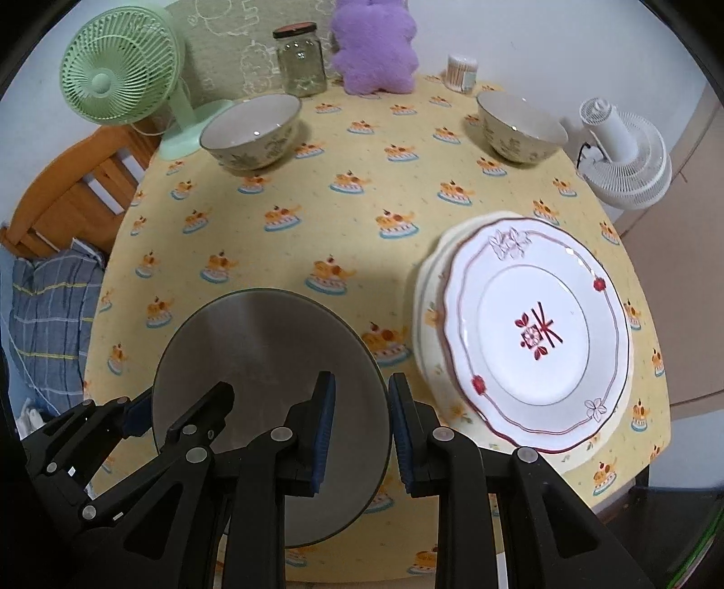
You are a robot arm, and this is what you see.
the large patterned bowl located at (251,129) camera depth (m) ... 0.286
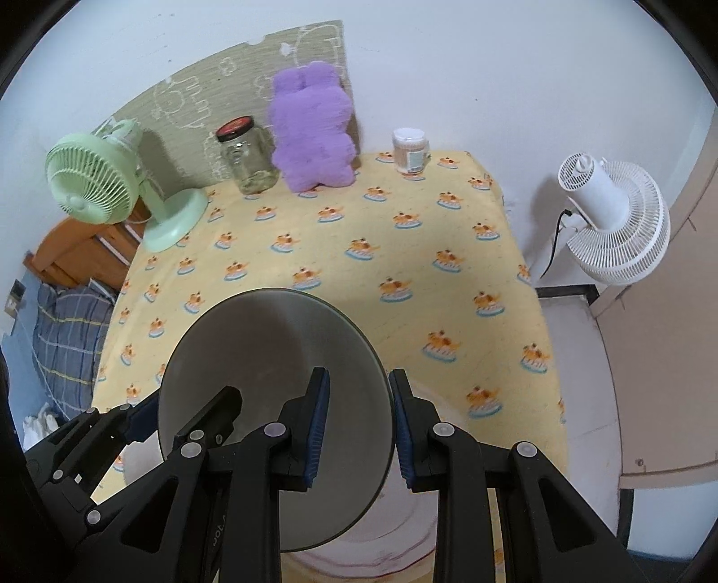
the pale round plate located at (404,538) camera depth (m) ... 0.174
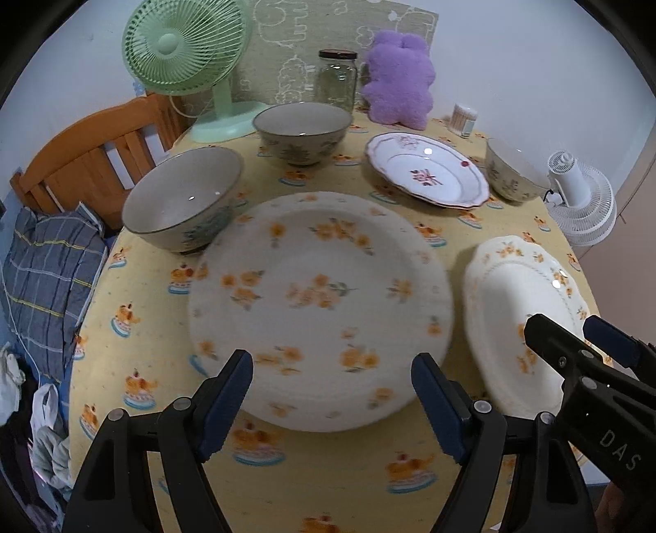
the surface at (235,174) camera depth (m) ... 0.195
